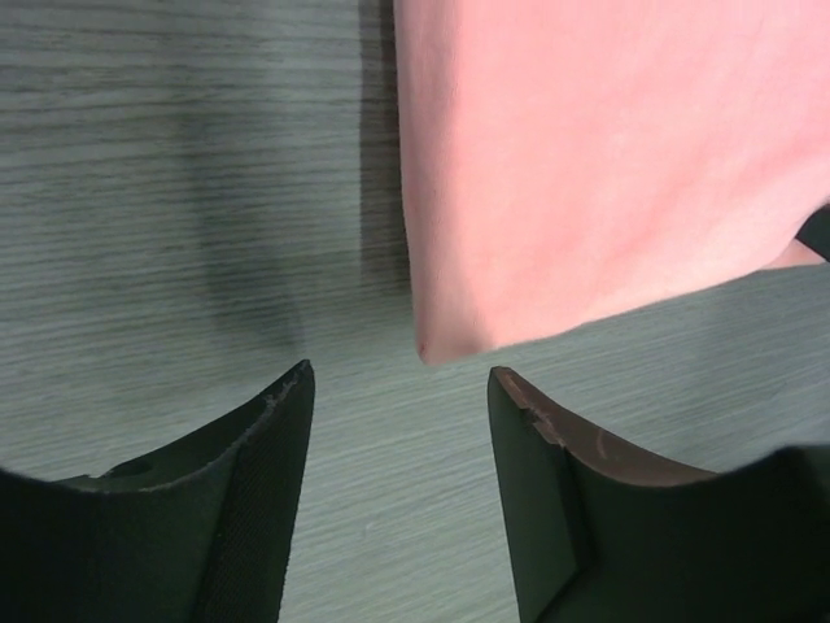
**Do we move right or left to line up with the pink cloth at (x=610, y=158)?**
right

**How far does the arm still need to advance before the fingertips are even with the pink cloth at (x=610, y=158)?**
about 4.5cm

